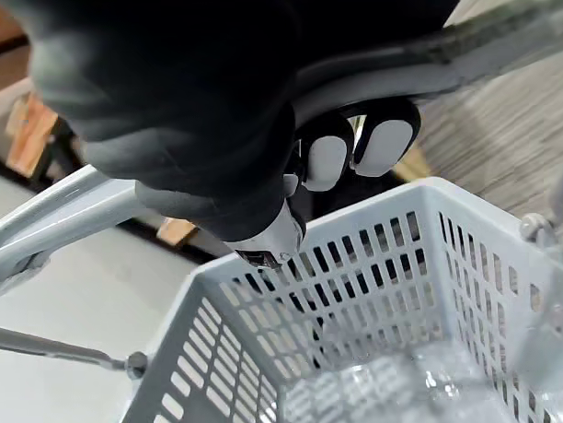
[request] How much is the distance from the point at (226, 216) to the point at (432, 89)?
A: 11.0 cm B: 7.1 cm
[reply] B
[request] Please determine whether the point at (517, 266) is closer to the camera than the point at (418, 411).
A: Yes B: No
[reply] A
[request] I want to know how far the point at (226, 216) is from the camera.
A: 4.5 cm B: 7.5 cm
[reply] B
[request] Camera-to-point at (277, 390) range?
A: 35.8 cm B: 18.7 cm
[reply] A
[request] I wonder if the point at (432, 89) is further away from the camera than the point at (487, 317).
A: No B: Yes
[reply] A
